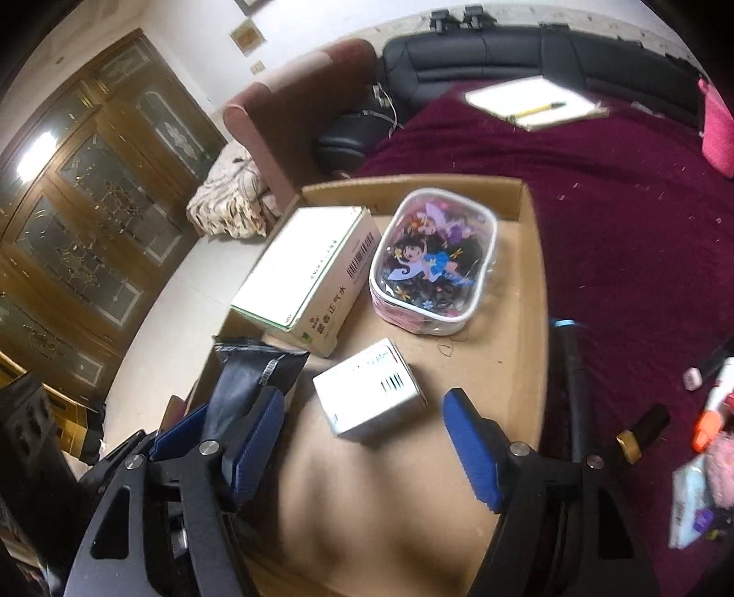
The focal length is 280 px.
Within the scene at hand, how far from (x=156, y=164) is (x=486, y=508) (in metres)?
3.15

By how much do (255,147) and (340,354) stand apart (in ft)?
3.86

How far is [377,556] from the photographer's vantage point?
114 mm

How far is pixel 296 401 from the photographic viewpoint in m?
0.18

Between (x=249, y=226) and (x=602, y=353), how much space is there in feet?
6.00

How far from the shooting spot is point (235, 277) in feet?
5.93

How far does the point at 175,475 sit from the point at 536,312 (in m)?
0.17

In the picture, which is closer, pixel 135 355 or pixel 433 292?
pixel 433 292

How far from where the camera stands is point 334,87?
103.5 cm

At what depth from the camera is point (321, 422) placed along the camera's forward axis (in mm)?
167

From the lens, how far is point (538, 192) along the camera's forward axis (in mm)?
203

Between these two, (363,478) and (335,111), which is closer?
(363,478)

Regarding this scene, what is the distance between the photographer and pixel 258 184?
4.088ft

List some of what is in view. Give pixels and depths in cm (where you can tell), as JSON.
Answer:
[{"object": "clear cartoon pouch", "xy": [434, 262]}, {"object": "black pen", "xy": [574, 368], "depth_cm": 11.9}, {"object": "large white-green box", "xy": [308, 267], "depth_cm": 17.7}, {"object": "small white medicine box", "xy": [372, 400], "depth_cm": 13.2}, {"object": "black snack packet", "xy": [243, 377], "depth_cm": 15.6}, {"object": "shallow cardboard tray", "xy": [535, 276], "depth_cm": 14.1}]

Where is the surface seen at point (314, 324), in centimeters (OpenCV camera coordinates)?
(-2.9, 0.5, 16.9)

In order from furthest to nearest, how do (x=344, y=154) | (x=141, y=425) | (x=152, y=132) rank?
(x=152, y=132), (x=141, y=425), (x=344, y=154)

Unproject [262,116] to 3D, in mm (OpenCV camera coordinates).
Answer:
(-400, -799, 868)

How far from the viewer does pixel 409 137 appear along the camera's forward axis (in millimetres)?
320
